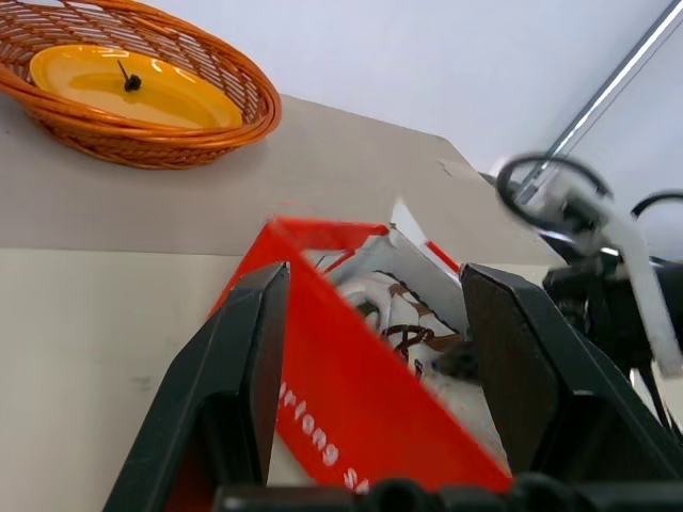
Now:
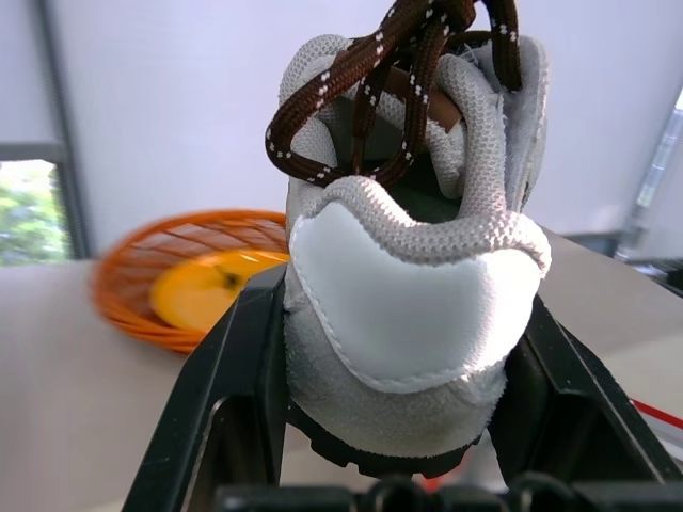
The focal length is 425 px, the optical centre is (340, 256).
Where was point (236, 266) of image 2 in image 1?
[141, 70]
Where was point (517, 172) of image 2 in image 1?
moved
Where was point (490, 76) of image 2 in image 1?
moved
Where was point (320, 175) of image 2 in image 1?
moved
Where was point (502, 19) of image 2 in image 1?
moved
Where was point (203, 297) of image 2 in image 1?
[94, 91]
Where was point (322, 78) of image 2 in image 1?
moved
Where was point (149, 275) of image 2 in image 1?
[30, 42]
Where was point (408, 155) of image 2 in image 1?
moved
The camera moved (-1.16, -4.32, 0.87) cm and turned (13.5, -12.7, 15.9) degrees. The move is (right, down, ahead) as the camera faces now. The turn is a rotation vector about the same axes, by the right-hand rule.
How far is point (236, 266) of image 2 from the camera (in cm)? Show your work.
In image 1: (141, 70)
Lens distortion: small
Corrected for the turn = (141, 70) rotated by (-13.5, 12.7, -15.9) degrees = (229, 229)
Disparity in y = 229 - 266 = -37 px
Pixels from centre = 229 - 256 = -27 px
Depth = (focal length · move down - pixels from centre · move ahead) / disparity = (425 · (-4.32) - (-27) · 0.87) / (-37) = (-1836 - (-23.49)) / (-37) = -1812.51 / (-37) = 49.0 cm
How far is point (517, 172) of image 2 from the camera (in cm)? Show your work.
In image 1: it moved, so can't triangulate
Depth by eye ≈ 7.1 cm
